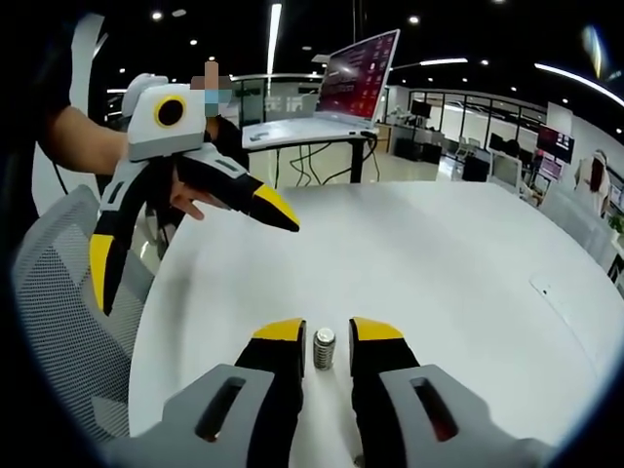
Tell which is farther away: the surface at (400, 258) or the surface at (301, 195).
The surface at (301, 195).

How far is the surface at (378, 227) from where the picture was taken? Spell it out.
Three hundred fifty-two millimetres.

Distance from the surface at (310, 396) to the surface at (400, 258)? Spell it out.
Two hundred eighteen millimetres.

